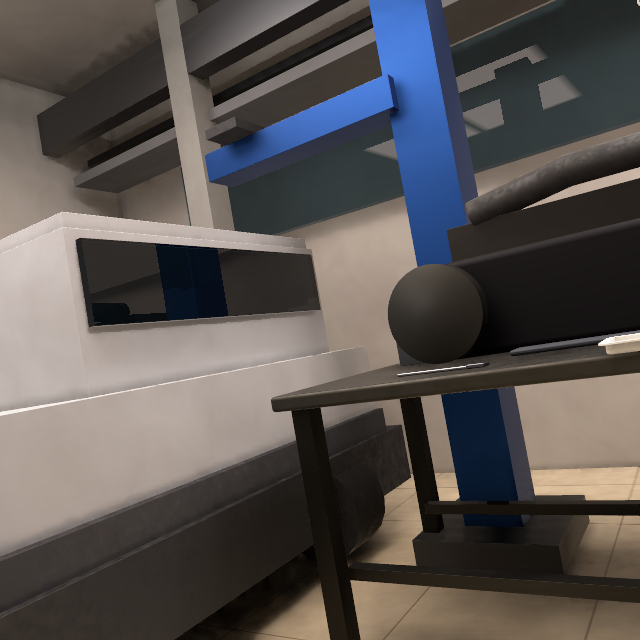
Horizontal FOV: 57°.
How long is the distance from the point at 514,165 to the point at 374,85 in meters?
1.44

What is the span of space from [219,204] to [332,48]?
126.0 cm

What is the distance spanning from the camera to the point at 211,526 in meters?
2.00

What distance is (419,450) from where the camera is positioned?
2.53 metres

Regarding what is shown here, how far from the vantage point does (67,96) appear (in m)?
4.78

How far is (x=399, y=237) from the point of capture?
160.87 inches

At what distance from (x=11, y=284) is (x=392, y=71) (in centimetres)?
179.5

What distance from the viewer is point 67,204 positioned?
5119 mm

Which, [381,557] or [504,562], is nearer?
[504,562]

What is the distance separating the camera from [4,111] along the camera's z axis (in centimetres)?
477.6

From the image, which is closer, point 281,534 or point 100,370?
point 100,370

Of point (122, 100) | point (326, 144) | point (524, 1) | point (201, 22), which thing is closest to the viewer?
point (326, 144)

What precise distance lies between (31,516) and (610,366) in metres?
1.51

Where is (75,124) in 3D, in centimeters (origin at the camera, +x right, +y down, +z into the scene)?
(-197.2, -157.7, 474.4)

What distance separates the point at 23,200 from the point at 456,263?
399.4cm

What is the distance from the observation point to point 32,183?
487.4 centimetres

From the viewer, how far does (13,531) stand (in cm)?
152.2

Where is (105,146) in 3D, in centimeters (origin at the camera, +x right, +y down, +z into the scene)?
(-203.3, -164.4, 557.4)

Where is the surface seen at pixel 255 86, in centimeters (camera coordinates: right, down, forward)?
(-46.1, -166.9, 420.3)

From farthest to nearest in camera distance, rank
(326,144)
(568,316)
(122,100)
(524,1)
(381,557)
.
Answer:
1. (122,100)
2. (524,1)
3. (326,144)
4. (381,557)
5. (568,316)

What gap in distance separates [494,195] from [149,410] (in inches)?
55.61

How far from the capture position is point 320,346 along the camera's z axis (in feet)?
10.22

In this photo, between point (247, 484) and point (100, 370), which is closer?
point (100, 370)
